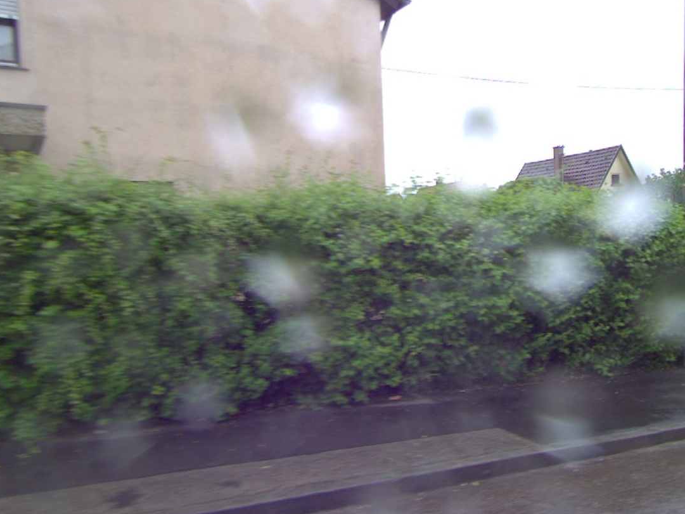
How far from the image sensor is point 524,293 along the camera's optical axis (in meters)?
7.17

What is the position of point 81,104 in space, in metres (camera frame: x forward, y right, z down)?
(9.09, -3.67, -2.06)

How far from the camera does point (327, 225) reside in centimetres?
615

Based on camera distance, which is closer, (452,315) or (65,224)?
(65,224)

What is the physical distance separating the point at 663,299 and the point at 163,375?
261 inches

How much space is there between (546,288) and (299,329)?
315 cm

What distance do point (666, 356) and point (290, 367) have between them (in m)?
6.14

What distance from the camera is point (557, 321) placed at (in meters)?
7.69

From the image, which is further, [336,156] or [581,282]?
[336,156]

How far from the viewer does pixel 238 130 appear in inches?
400

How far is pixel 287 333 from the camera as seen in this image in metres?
5.93

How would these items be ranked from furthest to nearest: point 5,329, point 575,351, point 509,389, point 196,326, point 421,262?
point 575,351 > point 509,389 > point 421,262 > point 196,326 > point 5,329

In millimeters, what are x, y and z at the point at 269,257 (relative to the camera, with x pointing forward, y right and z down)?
(6146, -708, 3)

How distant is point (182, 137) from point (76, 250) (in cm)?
505

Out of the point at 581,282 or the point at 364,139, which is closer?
the point at 581,282

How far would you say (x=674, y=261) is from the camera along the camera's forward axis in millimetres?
8420

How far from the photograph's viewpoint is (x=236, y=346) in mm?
5755

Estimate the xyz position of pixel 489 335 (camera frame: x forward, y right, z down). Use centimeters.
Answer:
(722, 173, 89)

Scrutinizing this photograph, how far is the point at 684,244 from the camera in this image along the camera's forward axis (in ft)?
28.4

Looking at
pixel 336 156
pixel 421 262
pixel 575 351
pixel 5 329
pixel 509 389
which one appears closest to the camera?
pixel 5 329

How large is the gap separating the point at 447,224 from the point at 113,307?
3430mm

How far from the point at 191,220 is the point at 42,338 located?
1448 millimetres

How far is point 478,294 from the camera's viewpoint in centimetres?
690
